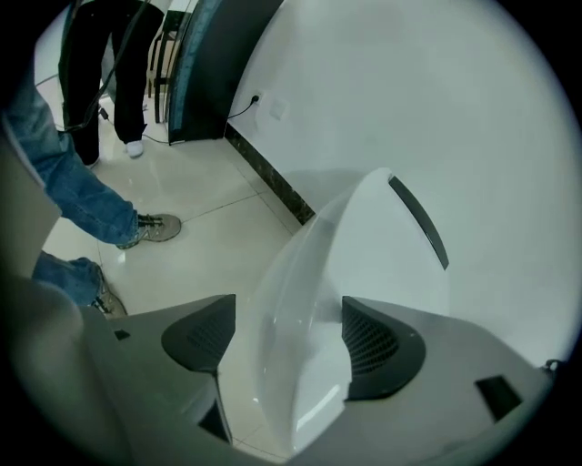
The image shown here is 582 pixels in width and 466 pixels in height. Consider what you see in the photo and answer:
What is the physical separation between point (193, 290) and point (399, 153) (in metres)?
0.88

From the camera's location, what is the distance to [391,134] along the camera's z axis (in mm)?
354

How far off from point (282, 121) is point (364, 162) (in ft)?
1.48

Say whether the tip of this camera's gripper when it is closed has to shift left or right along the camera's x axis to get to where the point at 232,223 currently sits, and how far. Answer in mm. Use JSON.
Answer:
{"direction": "left", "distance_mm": 250}

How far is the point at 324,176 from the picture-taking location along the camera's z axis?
597 millimetres

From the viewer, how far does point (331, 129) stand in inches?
18.88

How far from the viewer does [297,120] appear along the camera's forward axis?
0.54 m

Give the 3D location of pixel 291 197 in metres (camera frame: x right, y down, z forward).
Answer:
(0.025, -0.185, 0.770)

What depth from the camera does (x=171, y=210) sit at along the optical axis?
51.2 centimetres

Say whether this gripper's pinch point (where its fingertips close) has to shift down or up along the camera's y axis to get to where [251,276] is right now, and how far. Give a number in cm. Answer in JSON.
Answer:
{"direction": "down", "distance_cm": 13.0}

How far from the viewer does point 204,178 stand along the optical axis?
67.9 cm

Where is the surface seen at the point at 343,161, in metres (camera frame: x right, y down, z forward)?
(0.235, -0.287, 0.514)

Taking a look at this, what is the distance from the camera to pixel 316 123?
1.650 feet

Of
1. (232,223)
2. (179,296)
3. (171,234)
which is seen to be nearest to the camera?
(179,296)

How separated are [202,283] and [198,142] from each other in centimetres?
96.2

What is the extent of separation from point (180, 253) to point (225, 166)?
61.3cm

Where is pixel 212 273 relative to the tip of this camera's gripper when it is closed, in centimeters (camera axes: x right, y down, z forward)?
(-27.6, 11.1, 36.5)

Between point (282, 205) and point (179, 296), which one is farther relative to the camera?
point (282, 205)

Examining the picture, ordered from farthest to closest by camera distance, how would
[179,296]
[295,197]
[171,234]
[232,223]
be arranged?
[295,197] → [232,223] → [171,234] → [179,296]

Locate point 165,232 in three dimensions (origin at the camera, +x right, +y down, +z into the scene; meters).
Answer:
(-0.489, 0.009, 0.449)

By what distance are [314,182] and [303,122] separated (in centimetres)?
28.9

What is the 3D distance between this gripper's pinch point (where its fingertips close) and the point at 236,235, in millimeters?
540

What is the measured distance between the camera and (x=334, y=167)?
55.1 cm

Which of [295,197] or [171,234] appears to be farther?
[295,197]

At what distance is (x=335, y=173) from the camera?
1.837 feet

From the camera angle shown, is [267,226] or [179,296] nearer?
[179,296]

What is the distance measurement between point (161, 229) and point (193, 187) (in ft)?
0.93
